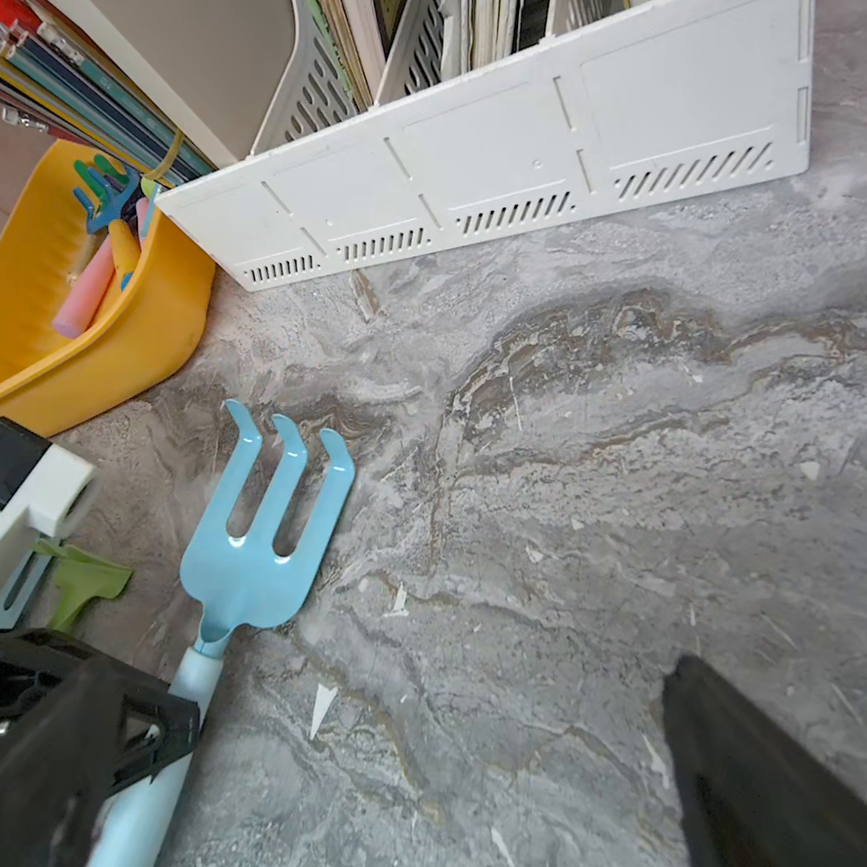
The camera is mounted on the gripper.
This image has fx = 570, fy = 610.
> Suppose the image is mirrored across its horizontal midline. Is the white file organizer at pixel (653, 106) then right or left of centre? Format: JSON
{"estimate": "right"}
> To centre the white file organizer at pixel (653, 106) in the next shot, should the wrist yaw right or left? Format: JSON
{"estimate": "right"}
